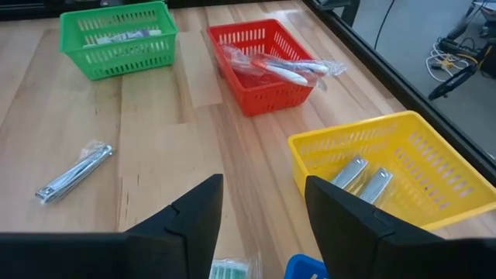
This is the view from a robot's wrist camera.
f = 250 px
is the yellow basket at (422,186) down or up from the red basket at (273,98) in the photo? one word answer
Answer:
Down
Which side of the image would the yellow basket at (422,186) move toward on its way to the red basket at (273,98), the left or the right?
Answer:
Left
